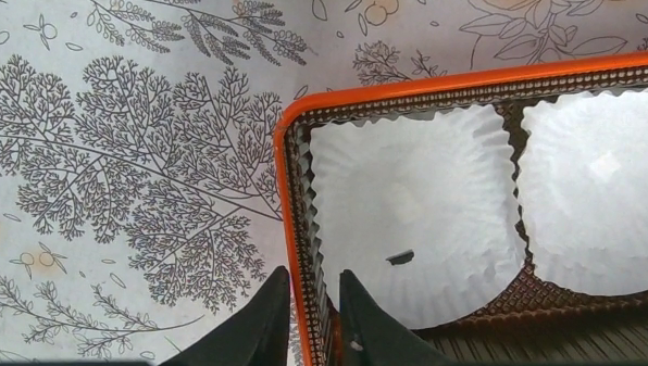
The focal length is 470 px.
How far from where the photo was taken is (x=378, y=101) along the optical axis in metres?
0.148

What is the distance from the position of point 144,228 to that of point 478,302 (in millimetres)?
147

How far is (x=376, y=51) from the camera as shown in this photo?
0.185 metres

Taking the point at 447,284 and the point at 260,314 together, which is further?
the point at 447,284

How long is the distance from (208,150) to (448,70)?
0.101m

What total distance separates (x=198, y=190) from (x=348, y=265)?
7.1 centimetres

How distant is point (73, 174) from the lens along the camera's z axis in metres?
0.198

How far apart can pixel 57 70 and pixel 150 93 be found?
39 mm

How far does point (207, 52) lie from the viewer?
187 millimetres

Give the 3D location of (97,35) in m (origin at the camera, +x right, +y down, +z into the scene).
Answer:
(-0.089, -0.058, 0.187)

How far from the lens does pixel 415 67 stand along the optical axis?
18.6 centimetres

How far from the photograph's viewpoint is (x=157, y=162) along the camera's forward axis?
19.6cm

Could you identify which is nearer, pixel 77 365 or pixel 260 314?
pixel 77 365

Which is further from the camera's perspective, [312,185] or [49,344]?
[49,344]

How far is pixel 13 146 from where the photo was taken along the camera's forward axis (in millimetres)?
196

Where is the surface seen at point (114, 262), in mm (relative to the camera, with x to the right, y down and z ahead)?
(-93, 35, 205)

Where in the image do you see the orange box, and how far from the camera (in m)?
(511, 76), 0.146 m

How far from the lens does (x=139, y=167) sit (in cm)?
19.7
